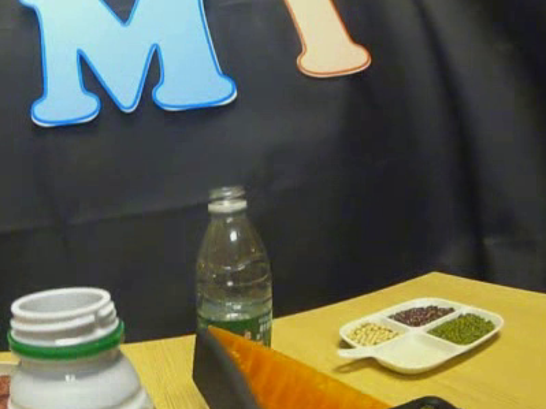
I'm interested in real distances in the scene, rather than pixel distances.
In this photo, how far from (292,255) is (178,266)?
0.207 m

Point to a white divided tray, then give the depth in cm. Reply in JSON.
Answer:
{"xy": [419, 333], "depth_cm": 46.9}

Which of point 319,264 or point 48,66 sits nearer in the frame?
point 48,66

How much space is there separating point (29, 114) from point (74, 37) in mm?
171

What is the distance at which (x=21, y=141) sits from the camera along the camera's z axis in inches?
23.38

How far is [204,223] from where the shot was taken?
0.724 m

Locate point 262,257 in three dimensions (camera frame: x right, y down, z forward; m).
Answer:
(-0.007, 0.045, 0.336)

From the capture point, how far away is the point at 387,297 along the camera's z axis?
643 mm

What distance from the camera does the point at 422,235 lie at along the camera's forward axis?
90.9 centimetres

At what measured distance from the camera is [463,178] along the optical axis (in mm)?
903

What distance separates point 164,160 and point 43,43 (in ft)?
0.995

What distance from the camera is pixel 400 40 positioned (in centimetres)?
87.8

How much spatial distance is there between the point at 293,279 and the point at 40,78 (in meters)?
0.585

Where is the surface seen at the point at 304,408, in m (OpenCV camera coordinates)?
(0.013, 0.059, 0.105)

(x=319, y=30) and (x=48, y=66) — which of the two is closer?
(x=48, y=66)

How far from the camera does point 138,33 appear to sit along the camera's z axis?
2.244 ft

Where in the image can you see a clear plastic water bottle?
[234, 268]

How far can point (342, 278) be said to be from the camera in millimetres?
845
